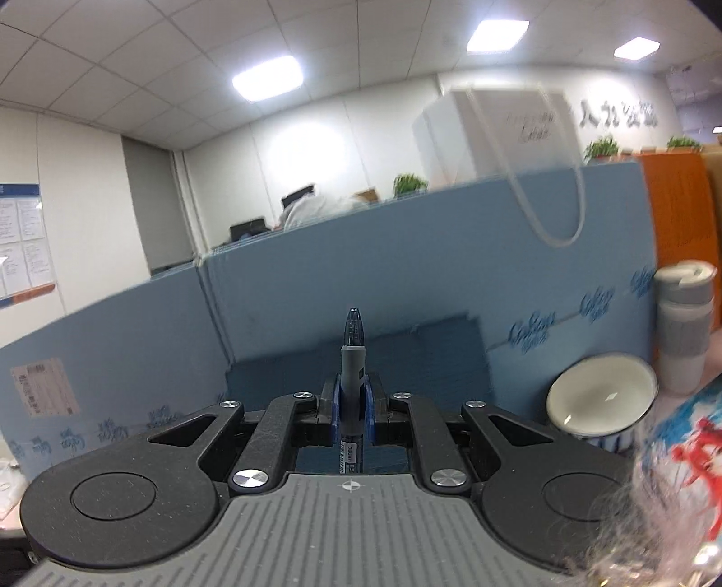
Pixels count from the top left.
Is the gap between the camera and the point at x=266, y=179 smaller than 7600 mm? yes
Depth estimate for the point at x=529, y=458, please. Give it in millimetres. approx. 58 mm
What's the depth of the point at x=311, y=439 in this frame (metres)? approx. 0.086 m
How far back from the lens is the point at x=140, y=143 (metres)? approx. 2.880 m
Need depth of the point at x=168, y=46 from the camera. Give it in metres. approx. 1.591 m
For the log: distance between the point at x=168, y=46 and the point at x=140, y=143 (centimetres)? approx. 164.9 cm
